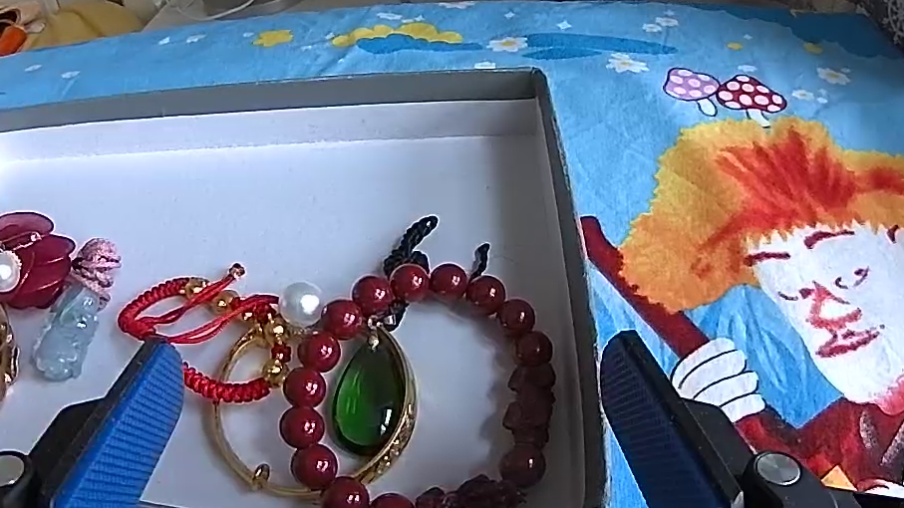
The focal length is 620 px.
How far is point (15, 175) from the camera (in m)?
0.27
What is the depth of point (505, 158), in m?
0.24
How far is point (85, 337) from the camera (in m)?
0.19
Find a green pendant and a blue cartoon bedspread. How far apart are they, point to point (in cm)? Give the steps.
Green pendant: pixel (371, 388), depth ≈ 16.3 cm
Blue cartoon bedspread: pixel (830, 272), depth ≈ 18.1 cm
Gap in the image plane ≈ 16.7 cm
Depth gap = 18.1 - 16.3 = 1.8 cm
Straight-line distance = √(gap in the image plane² + depth gap²) = √(16.7² + 1.8²) = 16.8 cm
